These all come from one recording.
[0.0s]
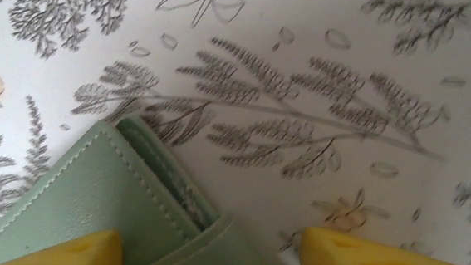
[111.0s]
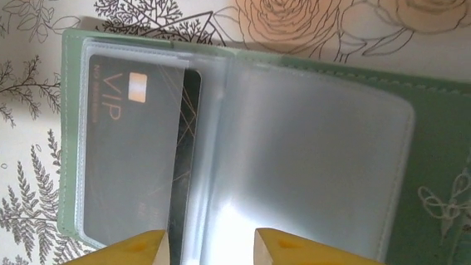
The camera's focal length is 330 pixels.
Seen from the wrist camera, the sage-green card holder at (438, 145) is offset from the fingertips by 6.5 cm right.
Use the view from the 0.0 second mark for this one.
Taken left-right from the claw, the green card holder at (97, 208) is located 3.4 cm left.
